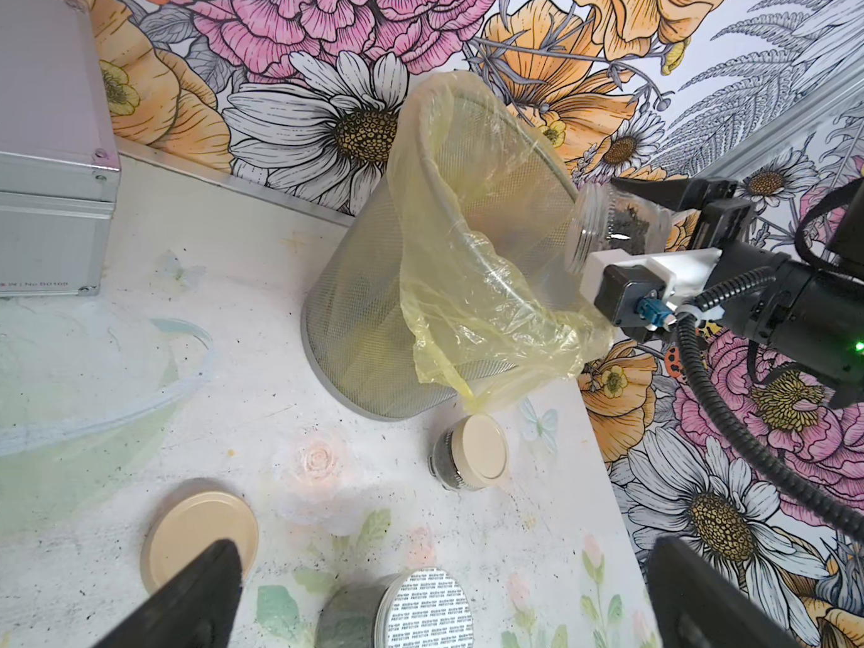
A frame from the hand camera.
(1) Trading the positions of the foil-topped jar at (402, 638) and the open jar at (603, 237), which of them, the foil-topped jar at (402, 638) or the open jar at (603, 237), moves to the right?
Solution: the foil-topped jar
(2) Relative to the open jar at (603, 237), does the gripper go away from or toward it when sliding slightly left in the camera's view?
Solution: away from
(3) Sweeping upward from the bottom border of the picture, would the open jar at (603, 237) be reached after the foil-topped jar at (402, 638)?
Solution: yes
